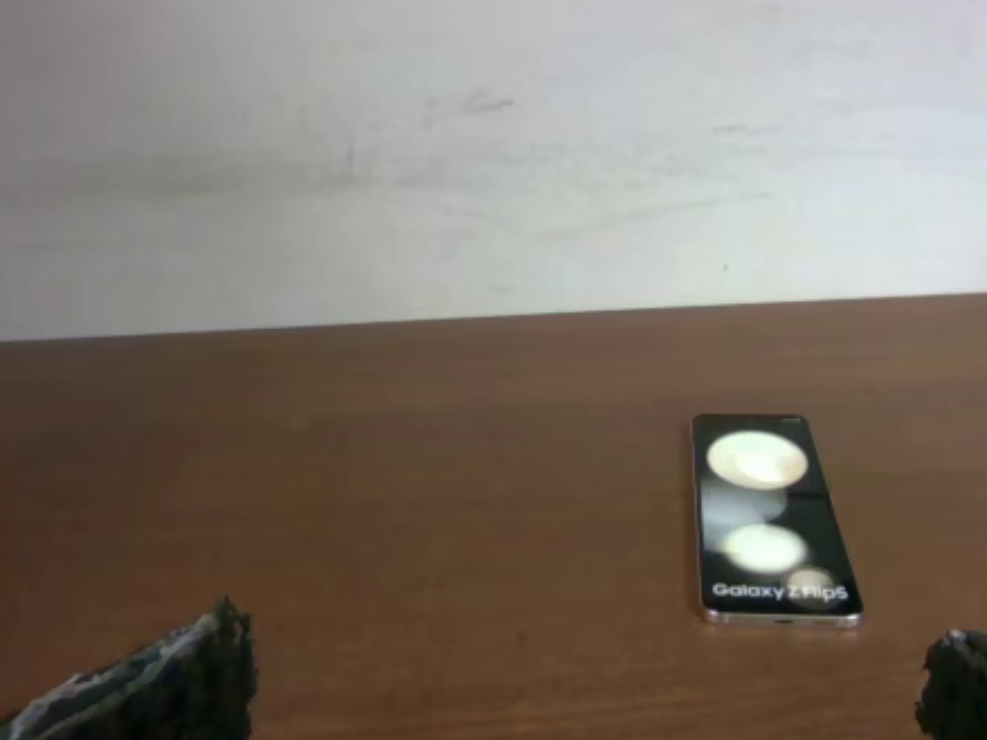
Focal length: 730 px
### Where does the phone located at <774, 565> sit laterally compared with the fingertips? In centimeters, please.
right 8.1 centimeters

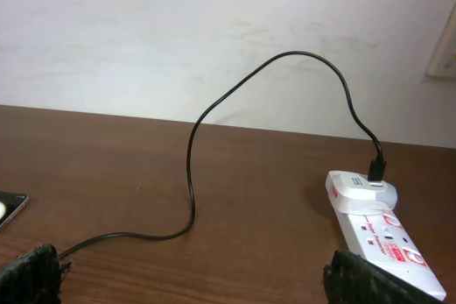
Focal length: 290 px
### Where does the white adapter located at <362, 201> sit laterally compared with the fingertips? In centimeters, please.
right 19.4 centimeters

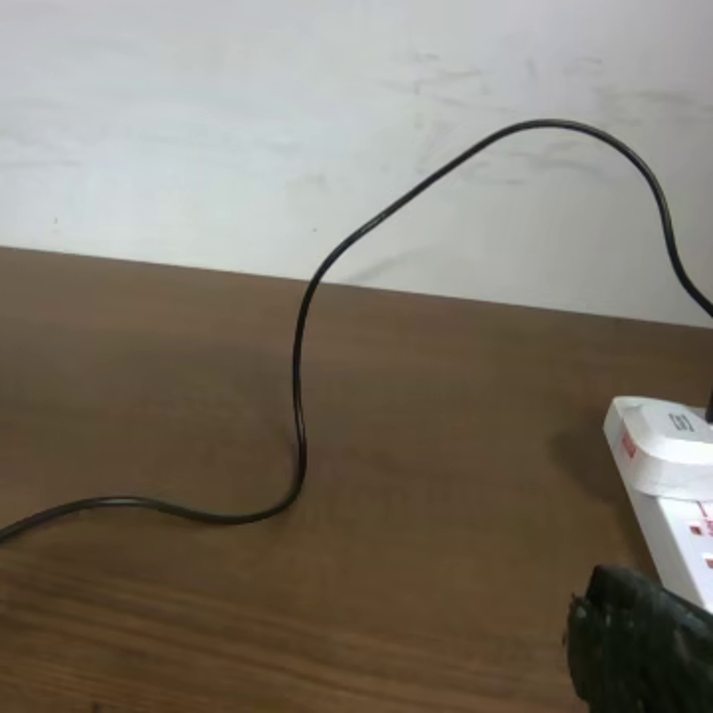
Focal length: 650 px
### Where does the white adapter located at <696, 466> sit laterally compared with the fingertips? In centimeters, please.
right 20.9 centimeters

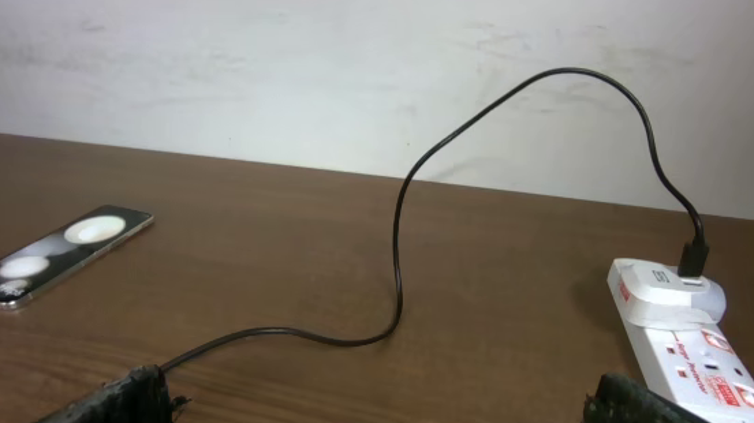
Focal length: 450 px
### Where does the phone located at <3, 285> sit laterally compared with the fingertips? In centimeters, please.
left 32.6 centimeters

